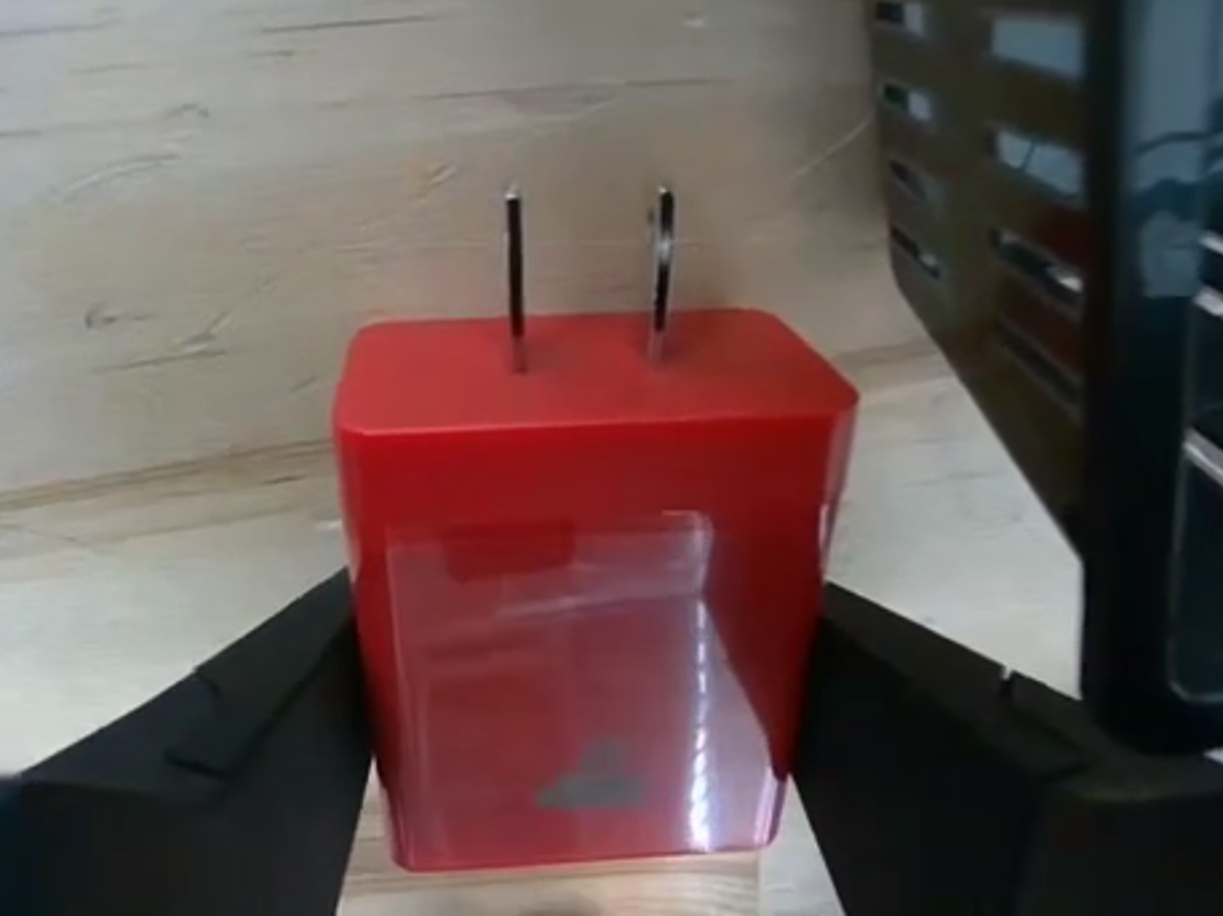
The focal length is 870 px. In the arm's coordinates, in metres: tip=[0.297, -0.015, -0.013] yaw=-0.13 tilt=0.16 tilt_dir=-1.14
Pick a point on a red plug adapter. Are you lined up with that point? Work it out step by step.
Red plug adapter: pixel (586, 583)
Where the gripper would land: (578, 594)
Offset right in the picture ≈ -0.005 m
Offset up in the picture ≈ 0.020 m
Picture right, in the arm's axes = (cos(yaw), sin(yaw)) = (cos(-0.13), sin(-0.13)) = (0.992, -0.130)
Picture up, in the arm's axes = (-sin(yaw), cos(yaw)) = (0.130, 0.992)
Move = offset right * picture right + offset up * picture up = -0.005 * (0.992, -0.130) + 0.020 * (0.130, 0.992) = (-0.002, 0.020) m
Target = tip + move = (0.297, -0.015) + (-0.002, 0.020) = (0.295, 0.005) m
Distance to move = sqrt((-0.002)^2 + 0.020^2) = 0.02010 m
Lined up (within 0.02 m)? 0.02010 >= 0.02, so no
